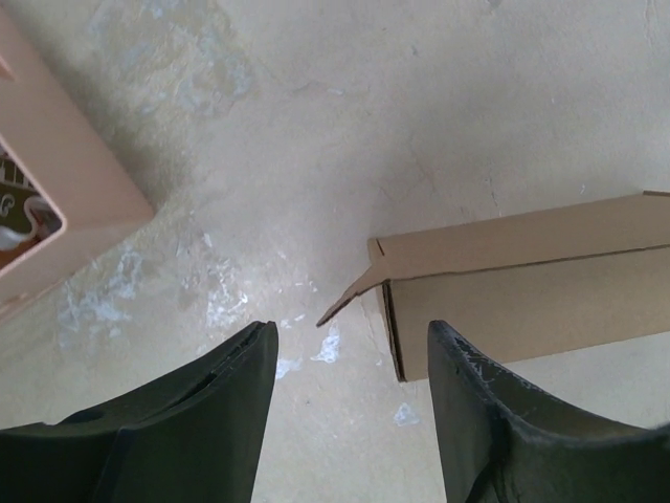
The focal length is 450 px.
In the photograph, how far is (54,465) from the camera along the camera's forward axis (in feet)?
0.157

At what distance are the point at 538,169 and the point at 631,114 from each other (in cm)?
6.8

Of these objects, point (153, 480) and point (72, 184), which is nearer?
point (153, 480)

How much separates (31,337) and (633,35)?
0.421m

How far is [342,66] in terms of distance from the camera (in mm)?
270

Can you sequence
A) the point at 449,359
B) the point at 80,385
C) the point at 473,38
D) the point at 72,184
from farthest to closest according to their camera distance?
the point at 80,385 → the point at 473,38 → the point at 72,184 → the point at 449,359

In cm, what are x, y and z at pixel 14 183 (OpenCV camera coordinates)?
(-15.1, -3.2, 22.6)

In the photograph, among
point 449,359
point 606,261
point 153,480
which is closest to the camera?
point 153,480

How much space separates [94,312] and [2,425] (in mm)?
99

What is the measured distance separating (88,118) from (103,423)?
0.260 m

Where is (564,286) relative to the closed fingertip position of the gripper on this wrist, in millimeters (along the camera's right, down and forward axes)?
(96, -11, 41)

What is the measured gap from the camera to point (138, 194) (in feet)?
0.921

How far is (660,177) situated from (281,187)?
0.243 metres

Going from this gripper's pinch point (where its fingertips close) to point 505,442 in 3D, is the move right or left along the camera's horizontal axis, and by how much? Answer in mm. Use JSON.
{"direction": "right", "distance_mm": 19}

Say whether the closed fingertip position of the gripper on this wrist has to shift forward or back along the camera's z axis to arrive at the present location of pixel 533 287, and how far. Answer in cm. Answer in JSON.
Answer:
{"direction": "forward", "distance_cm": 4.2}

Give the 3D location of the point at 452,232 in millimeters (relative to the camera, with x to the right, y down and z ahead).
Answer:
(70, -11, 261)

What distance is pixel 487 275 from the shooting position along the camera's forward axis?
0.622 feet

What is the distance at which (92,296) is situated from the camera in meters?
0.294

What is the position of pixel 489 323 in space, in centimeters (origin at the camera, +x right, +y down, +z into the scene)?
(6.8, 3.2, 19.3)

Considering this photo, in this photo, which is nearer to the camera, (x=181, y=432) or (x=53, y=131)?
(x=181, y=432)

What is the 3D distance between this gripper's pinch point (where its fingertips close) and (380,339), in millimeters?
149

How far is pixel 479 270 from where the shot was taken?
0.585ft

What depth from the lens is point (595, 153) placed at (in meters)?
0.271

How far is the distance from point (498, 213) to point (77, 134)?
24.7 centimetres

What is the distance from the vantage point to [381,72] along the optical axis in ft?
0.886

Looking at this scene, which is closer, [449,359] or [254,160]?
[449,359]

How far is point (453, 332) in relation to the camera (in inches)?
4.97
